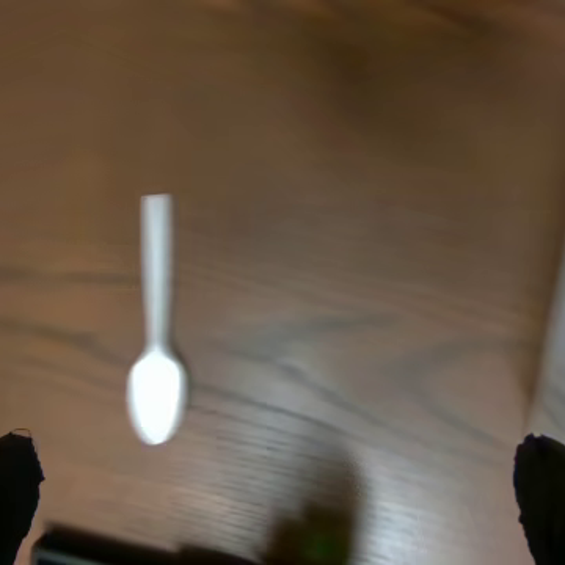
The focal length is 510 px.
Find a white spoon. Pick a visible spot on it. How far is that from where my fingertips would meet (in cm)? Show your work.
Where the fingertips would meet: at (266, 463), depth ≈ 9.5 cm
White spoon: at (157, 382), depth ≈ 35.9 cm
Ahead = object depth - fingertip depth = 35.9 - 9.5 = 26.4 cm
Right of the fingertips ≈ -8.0 cm
Down from the fingertips ≈ 3.6 cm
Distance = √(ahead² + right² + down²) = √(26.4² + (-8.0)² + 3.6²) = 27.8 cm
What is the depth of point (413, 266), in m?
0.324
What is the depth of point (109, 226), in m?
0.353
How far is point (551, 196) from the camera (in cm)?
30.6
